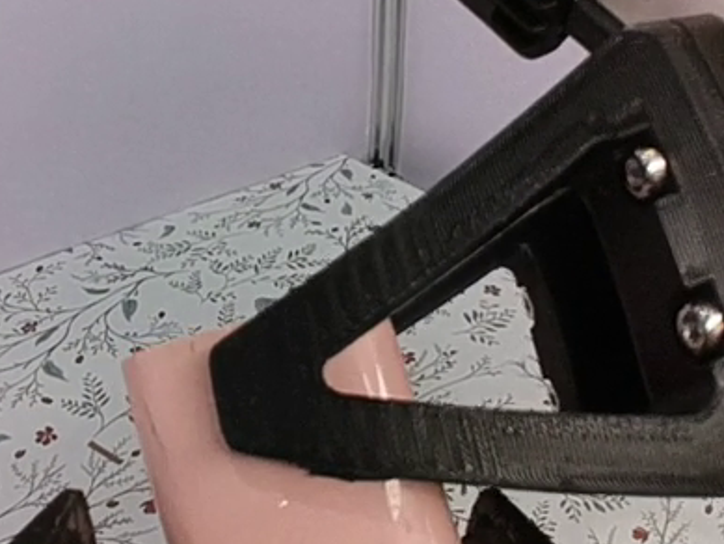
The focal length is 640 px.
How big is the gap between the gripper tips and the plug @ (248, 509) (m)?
It measures 0.018 m.

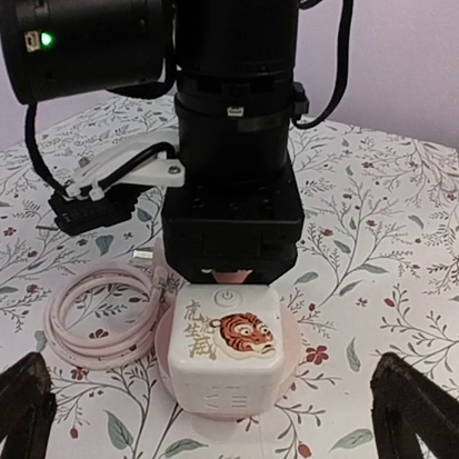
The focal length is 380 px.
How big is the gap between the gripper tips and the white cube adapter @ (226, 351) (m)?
It measures 0.080 m.

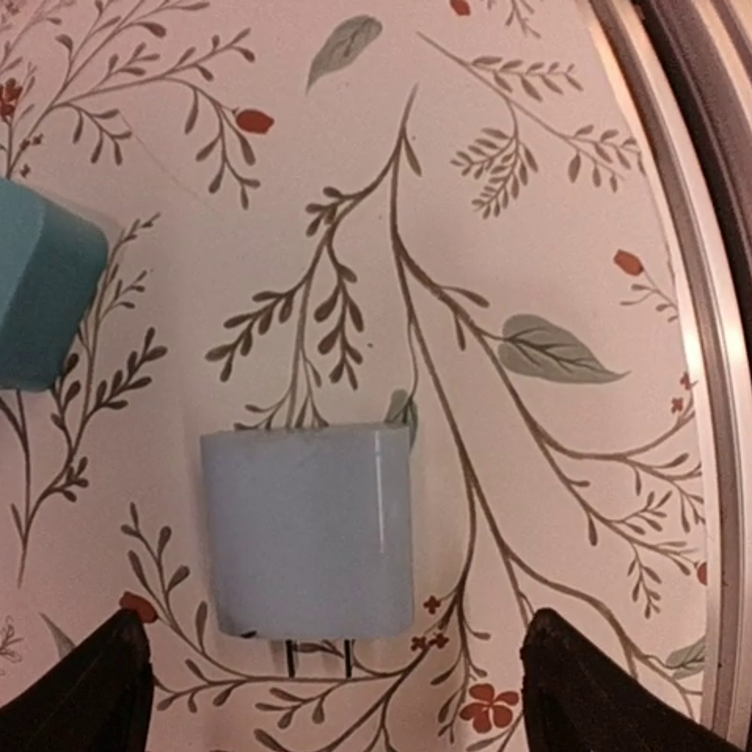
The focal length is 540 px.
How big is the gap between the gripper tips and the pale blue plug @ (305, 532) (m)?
It measures 0.023 m.

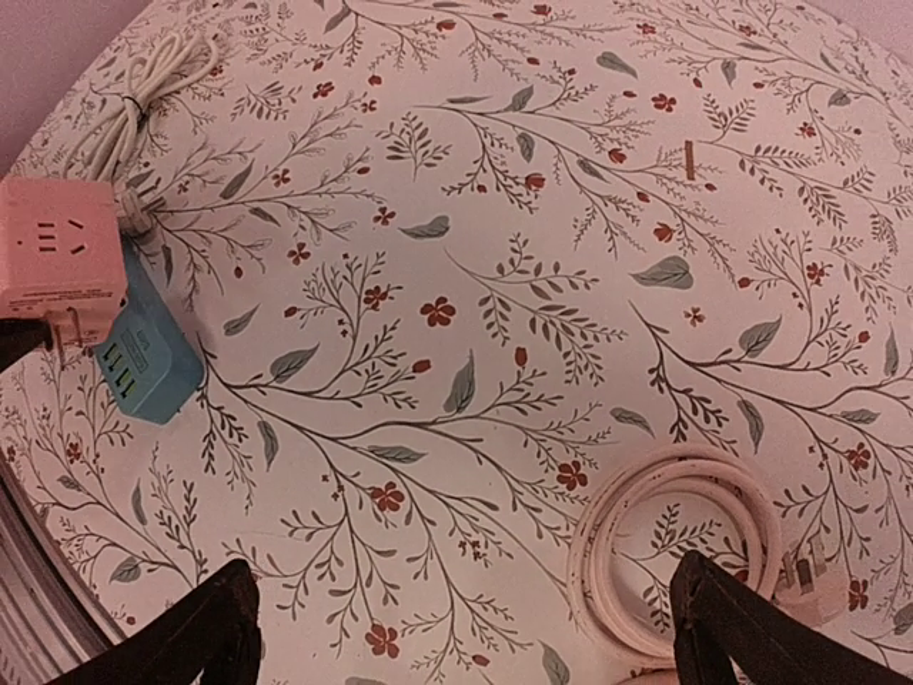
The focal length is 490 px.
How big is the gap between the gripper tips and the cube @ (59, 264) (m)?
It measures 0.190 m.

